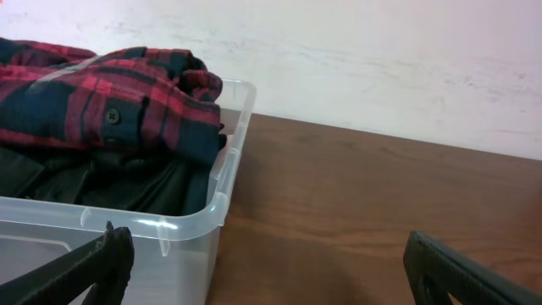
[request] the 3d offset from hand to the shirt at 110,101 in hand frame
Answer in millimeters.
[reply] Should be 114 millimeters to the left, 23 millimeters up and 120 millimeters forward.
